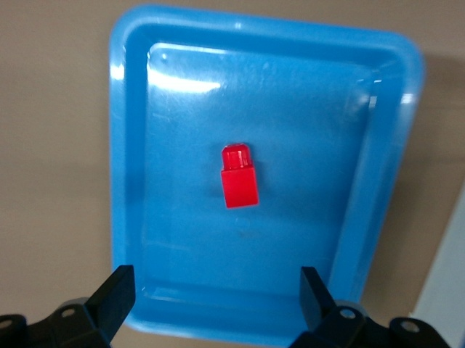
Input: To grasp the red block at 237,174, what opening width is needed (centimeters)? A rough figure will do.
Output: Just about 3 cm.
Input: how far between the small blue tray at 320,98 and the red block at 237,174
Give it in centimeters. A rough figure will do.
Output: Just about 11 cm.
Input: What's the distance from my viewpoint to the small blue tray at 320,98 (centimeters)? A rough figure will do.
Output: That's 27 cm.
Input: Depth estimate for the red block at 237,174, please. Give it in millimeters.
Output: Maybe 257 mm.
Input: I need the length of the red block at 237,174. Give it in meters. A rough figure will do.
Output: It measures roughly 0.06 m.
